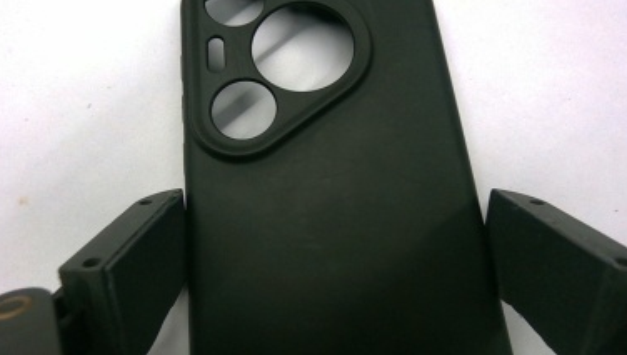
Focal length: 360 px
Q: how far is the case located at (327, 234) from the point at (569, 200) in real life
A: 3.0 in
Q: From the camera's point of view, is the case located at (327, 234) more than 5 in away? Write 1 for yes and 0 for no.
A: 0
Q: What's the distance to the point at (569, 200) from the camera position?
A: 4.2 in
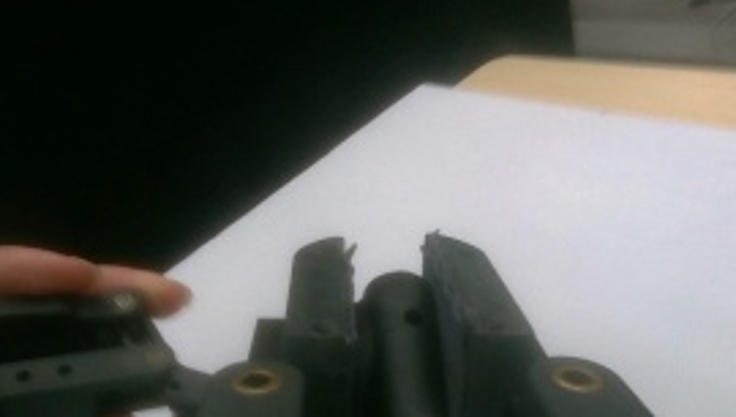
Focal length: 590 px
Q: how far is the point at (361, 50) from the phone case located at (396, 369) in real life
A: 51.9 in
Q: From the camera's point of view, is the phone case located at (396, 369) more than 5 in away? Write 1 for yes and 0 for no.
A: 0
Q: What's the distance to the point at (361, 50) from the camera position?
A: 53.2 in
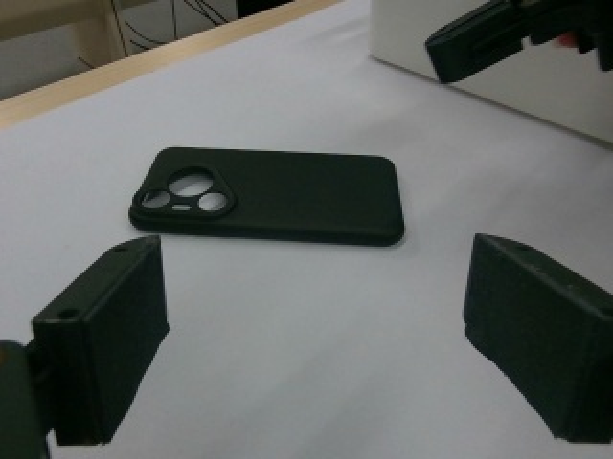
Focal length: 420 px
Q: how far is the phone located at (271, 194) from the point at (416, 389) in real life
A: 5.5 in
Q: From the camera's point of view, is the point at (12, 155) more than 22 in away? Write 1 for yes and 0 for no.
A: 0
Q: What's the distance to the phone located at (271, 194) from the camera position?
A: 10.3 in
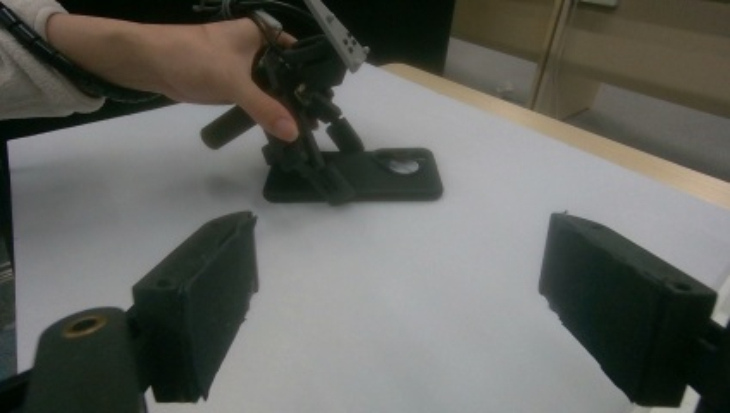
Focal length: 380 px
Q: how far is the point at (639, 69) from the case located at (379, 179) in real life
A: 59.3 in
Q: From the camera's point of view, is the case located at (379, 179) more than 20 in away? Write 1 for yes and 0 for no.
A: 0
Q: What's the distance to the point at (241, 19) from the camera position?
A: 11.7 in
